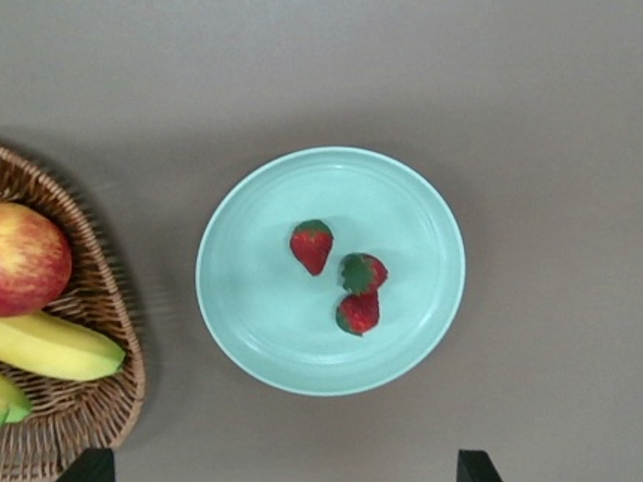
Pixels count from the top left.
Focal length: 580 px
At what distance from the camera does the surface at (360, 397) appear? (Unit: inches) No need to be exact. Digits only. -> 19
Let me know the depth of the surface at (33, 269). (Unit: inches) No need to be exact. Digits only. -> 14
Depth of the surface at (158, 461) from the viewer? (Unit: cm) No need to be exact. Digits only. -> 50
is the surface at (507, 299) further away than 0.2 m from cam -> Yes
